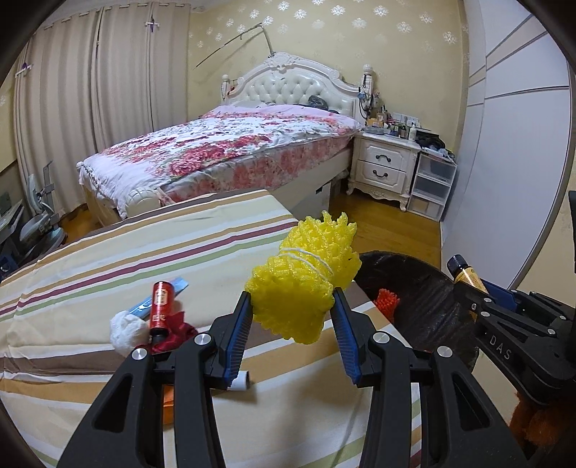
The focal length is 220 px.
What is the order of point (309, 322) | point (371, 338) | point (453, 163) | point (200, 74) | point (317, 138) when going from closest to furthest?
point (371, 338) < point (309, 322) < point (317, 138) < point (453, 163) < point (200, 74)

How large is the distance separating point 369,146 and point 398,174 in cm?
31.6

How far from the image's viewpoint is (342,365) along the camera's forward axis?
0.504 feet

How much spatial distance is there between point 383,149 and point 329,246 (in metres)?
1.682

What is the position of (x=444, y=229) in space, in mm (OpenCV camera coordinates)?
(1171, -92, 1398)

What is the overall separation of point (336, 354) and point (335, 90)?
2.215 metres

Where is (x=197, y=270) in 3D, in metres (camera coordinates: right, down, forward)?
(-0.107, 0.033, 0.235)

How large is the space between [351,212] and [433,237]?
66.1cm

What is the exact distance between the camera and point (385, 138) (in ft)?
4.756

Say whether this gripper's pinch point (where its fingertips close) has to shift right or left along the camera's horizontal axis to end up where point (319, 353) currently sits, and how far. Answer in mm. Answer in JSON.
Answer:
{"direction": "right", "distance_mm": 23}

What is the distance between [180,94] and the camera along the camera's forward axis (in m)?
2.269

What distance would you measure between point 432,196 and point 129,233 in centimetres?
188.5

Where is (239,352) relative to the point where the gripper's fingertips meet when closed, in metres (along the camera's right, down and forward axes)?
(-0.021, 0.012, -0.047)

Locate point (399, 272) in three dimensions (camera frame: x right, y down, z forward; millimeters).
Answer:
(202, 57, 376)

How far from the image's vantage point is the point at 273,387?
140mm

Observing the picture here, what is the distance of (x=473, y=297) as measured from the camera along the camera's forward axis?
0.122m

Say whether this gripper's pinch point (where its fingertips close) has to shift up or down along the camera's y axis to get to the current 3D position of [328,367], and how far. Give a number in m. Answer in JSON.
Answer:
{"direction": "down", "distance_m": 0.065}

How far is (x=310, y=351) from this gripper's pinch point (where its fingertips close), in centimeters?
6.7

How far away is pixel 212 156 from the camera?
0.655m

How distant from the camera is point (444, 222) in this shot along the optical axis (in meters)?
1.437

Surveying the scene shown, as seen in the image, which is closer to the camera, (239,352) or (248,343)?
(239,352)

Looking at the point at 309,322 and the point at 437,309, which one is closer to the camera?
the point at 309,322

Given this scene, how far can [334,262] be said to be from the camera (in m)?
0.121

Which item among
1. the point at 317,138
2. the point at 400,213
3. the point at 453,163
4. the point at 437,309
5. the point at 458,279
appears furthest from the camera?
the point at 400,213

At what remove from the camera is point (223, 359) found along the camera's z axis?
0.070 metres

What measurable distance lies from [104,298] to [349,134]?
62.14 inches

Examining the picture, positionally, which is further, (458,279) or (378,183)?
(378,183)
